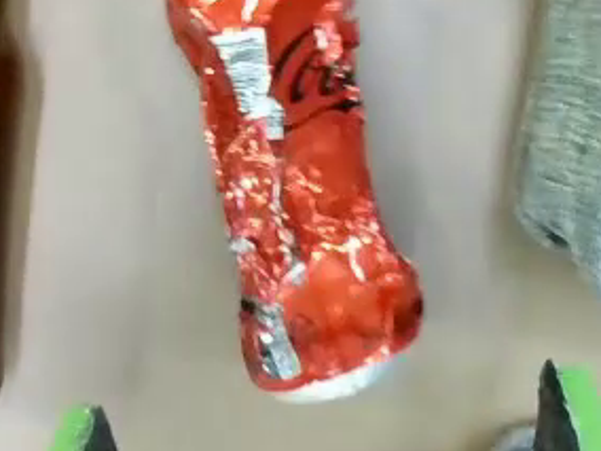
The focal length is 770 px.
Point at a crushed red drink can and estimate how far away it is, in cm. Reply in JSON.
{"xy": [293, 172], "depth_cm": 20.5}
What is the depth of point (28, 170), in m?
0.24
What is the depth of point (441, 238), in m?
0.24
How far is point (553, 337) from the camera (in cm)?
25.1
